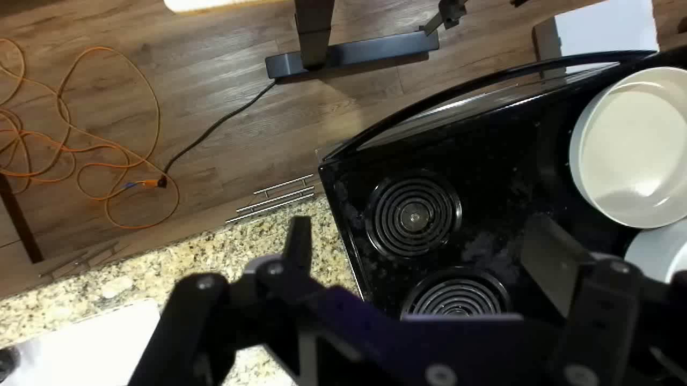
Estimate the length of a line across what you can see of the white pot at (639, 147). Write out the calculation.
True size ≈ 26.3 cm
Edge pixels: (627, 76), (627, 225)
Size in pixels = 225 − 76 = 149 px
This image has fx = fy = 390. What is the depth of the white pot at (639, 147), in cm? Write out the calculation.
Depth = focal length × true size ÷ size in pixels = 390 × 26.3 ÷ 149 = 68.8 cm
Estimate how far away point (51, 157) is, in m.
1.507
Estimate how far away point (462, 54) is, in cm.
160.0
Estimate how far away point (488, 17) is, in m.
1.589
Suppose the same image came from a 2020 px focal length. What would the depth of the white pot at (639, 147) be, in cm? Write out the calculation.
Depth = focal length × true size ÷ size in pixels = 2020 × 26.3 ÷ 149 = 356.6 cm
